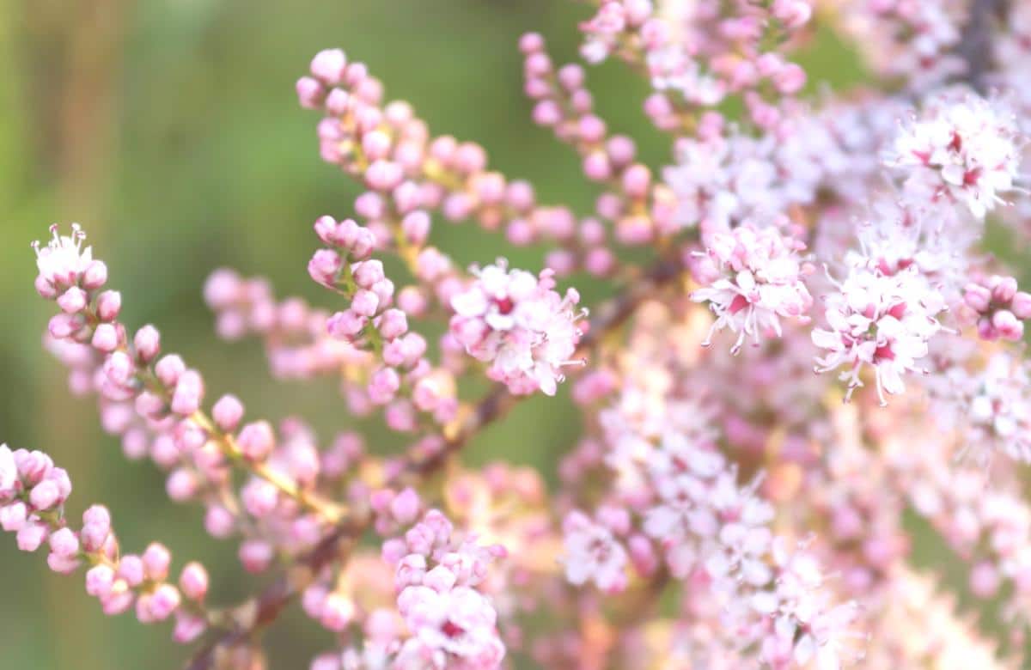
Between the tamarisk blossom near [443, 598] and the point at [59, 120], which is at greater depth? point at [59, 120]
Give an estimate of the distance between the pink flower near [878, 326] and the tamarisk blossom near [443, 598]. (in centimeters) 2.8
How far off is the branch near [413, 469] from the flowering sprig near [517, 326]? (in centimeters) 2.1
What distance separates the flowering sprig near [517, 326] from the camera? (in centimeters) 8.7
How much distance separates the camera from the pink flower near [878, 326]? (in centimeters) 9.1
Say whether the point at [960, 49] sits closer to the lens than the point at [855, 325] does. No.
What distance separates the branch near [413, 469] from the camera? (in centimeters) 10.4
